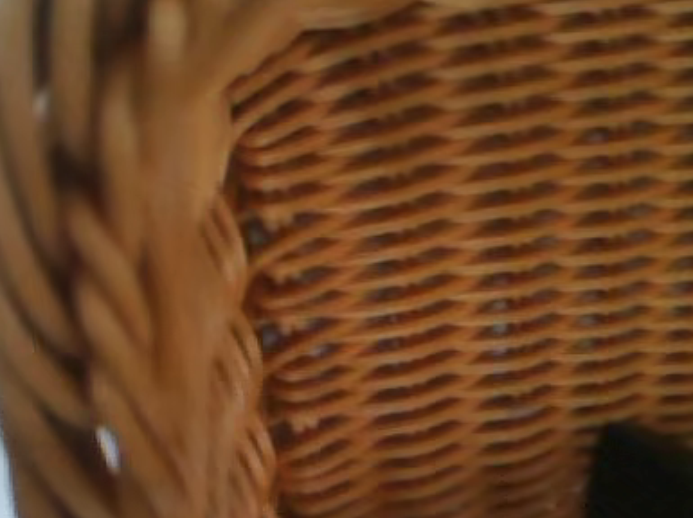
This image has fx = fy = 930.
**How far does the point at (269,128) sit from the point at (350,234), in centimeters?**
2.4 cm.

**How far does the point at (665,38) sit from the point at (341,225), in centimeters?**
6.7 cm.

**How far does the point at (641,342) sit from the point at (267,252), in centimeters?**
8.4 cm.

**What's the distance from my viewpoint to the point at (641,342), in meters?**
0.195 m.

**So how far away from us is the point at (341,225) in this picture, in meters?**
0.163 m.

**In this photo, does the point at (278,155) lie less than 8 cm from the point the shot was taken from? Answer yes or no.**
No.

